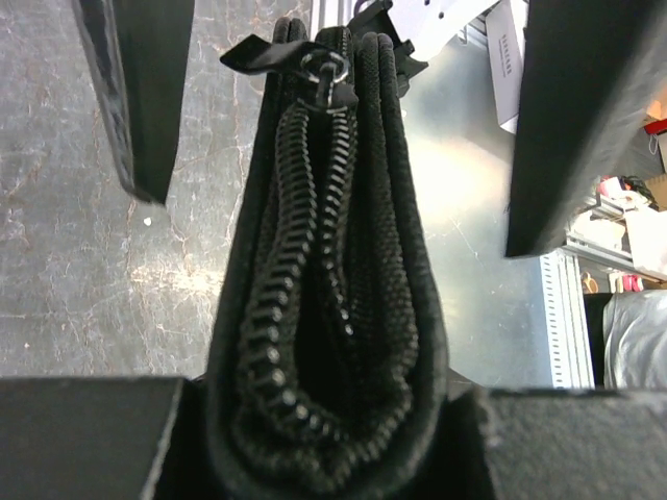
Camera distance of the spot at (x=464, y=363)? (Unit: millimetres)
555
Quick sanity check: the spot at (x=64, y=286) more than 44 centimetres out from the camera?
no
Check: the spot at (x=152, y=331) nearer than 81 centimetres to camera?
yes
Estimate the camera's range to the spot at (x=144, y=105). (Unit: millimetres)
73
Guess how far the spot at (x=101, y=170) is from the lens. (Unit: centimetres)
36.9
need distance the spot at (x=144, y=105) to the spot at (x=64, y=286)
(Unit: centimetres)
32.8
